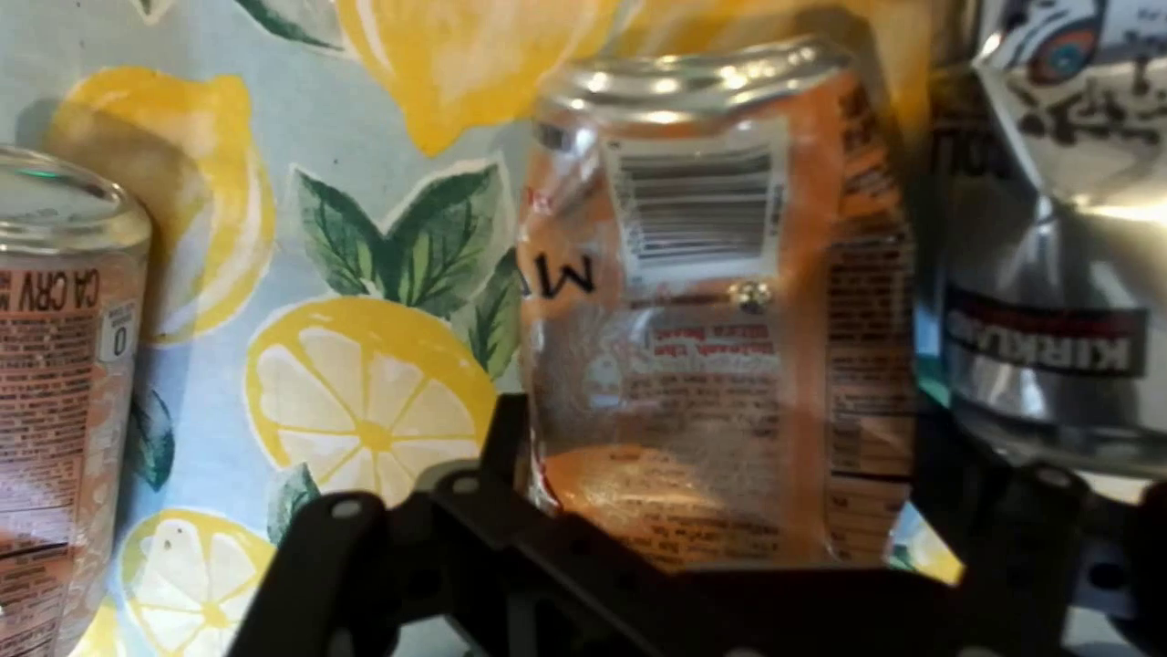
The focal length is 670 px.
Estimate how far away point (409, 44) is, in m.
0.158
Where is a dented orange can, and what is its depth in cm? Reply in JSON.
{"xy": [703, 366], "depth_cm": 13.7}
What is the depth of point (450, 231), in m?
0.171
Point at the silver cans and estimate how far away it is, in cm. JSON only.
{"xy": [1076, 246], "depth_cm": 10.6}
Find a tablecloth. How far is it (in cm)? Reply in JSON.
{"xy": [364, 401], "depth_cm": 19.1}
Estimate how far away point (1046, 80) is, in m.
0.103
